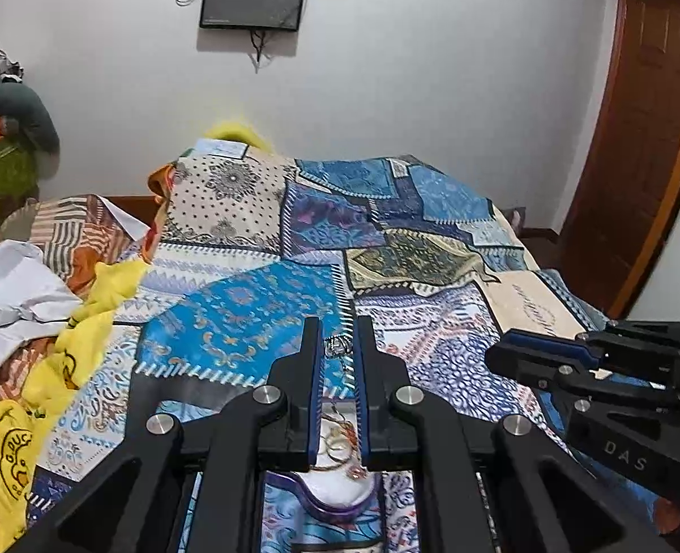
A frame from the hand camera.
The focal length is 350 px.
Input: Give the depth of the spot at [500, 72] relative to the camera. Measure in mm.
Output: I'd estimate 1404 mm.
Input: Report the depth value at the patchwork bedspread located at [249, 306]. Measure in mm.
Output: 384 mm or so.
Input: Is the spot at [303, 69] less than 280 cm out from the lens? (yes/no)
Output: Yes.
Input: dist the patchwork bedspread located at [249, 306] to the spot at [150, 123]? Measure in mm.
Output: I get 1289 mm.
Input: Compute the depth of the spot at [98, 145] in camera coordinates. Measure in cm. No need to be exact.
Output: Its depth is about 120 cm.
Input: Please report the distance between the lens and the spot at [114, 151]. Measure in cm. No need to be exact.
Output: Estimated at 124 cm.
